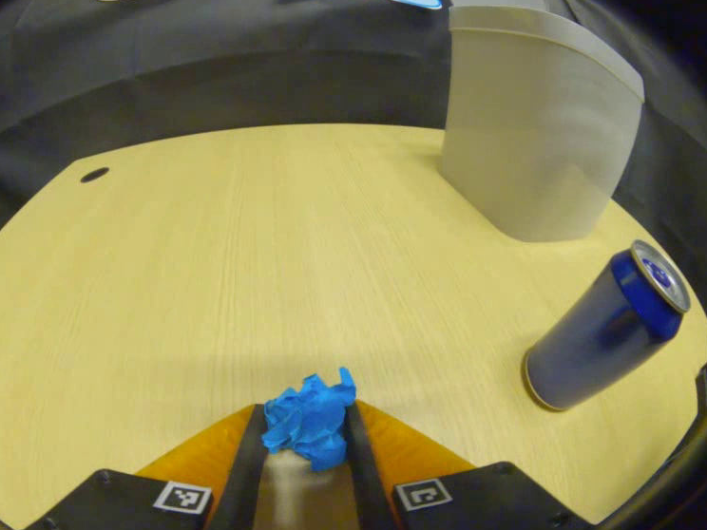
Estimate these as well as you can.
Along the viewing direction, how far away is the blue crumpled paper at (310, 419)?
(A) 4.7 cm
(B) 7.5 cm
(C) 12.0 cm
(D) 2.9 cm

C

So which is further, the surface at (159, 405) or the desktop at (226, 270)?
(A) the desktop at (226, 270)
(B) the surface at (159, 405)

A

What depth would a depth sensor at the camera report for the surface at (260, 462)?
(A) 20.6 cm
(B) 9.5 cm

B

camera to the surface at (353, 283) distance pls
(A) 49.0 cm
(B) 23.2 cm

B

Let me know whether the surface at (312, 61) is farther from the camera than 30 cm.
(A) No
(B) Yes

B

